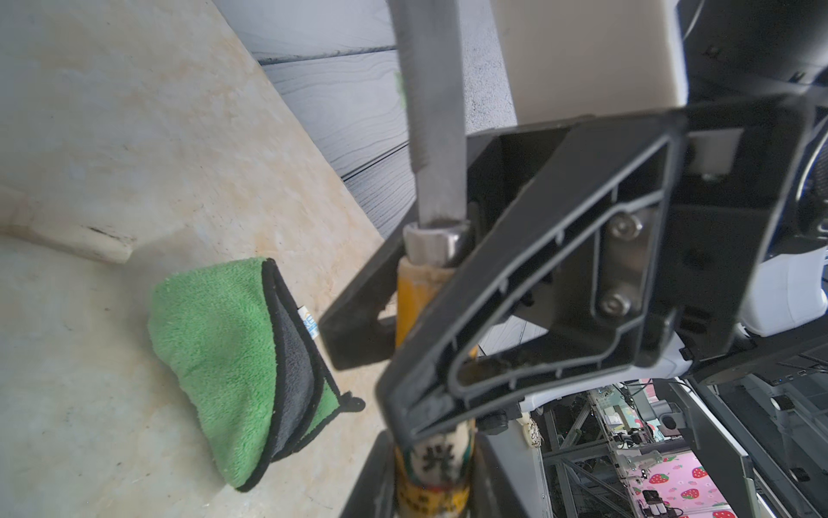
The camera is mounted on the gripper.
The lateral correction needed for the bright green fuzzy rag near (225, 378) is to the left.
Ignoring sideways offset, the bright green fuzzy rag near (225, 378) is ahead of the fingertips along the tool axis by 8 centimeters.
